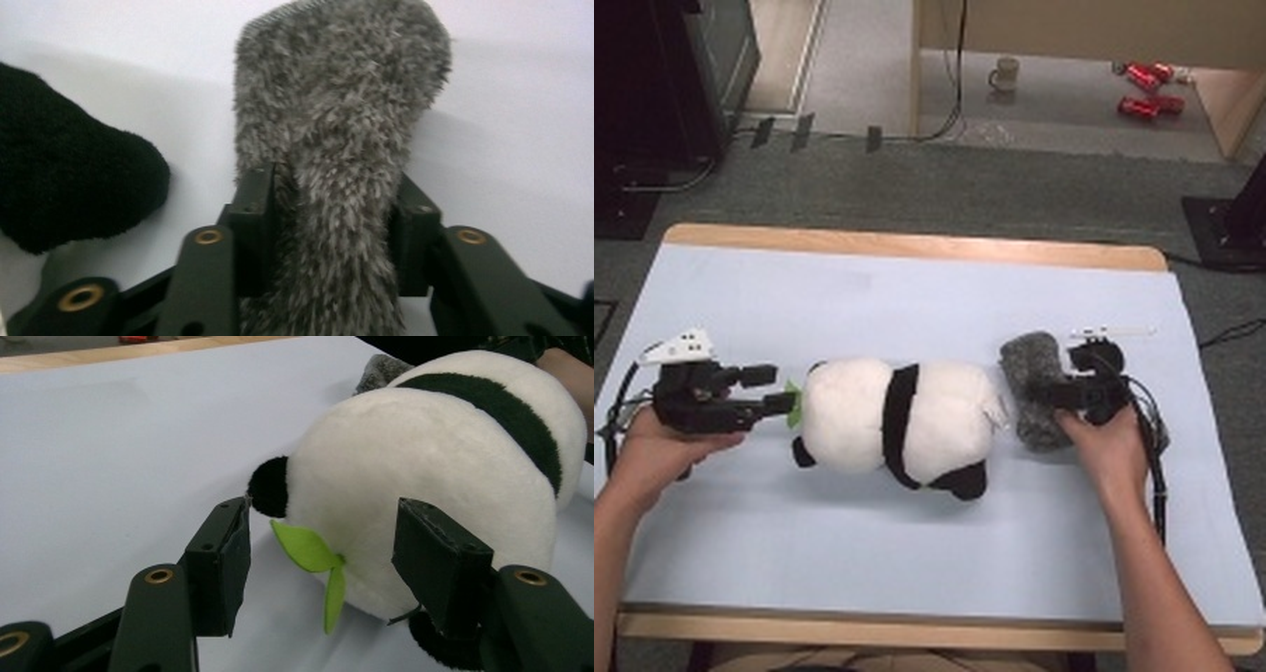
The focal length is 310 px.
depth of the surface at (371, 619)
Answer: ~7.3 inches
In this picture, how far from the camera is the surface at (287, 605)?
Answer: ~6.9 inches
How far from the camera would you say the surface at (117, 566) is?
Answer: ~6.4 inches
